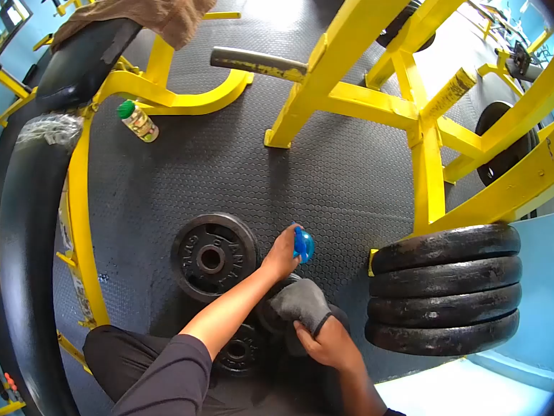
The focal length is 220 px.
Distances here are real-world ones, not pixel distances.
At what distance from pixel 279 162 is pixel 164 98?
46.5 centimetres

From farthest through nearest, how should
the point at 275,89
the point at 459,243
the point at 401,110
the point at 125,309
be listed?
the point at 275,89
the point at 125,309
the point at 401,110
the point at 459,243

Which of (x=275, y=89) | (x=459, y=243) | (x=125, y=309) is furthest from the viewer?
(x=275, y=89)

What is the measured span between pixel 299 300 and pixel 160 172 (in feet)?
2.093

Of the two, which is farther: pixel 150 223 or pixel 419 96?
pixel 150 223

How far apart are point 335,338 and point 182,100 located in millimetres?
834

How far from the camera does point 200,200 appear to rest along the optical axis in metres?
0.694

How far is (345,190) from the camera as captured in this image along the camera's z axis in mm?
720

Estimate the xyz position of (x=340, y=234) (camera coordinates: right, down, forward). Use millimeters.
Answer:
(207, 86, 694)

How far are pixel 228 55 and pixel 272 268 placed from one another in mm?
462

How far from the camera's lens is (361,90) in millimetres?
436

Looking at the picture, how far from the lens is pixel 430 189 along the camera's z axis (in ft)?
1.384

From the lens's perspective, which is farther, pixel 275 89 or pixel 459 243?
pixel 275 89

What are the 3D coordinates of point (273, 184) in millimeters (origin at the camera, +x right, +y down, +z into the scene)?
(-11, -76, 717)

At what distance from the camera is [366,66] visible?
0.819 meters

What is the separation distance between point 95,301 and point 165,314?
266mm

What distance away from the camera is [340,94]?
1.424 ft

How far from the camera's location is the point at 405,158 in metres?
0.760

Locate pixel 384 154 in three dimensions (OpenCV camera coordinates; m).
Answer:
(0.413, -0.204, 0.753)

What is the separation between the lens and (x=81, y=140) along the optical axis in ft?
1.041

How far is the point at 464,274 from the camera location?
0.204m

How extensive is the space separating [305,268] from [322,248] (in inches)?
3.28
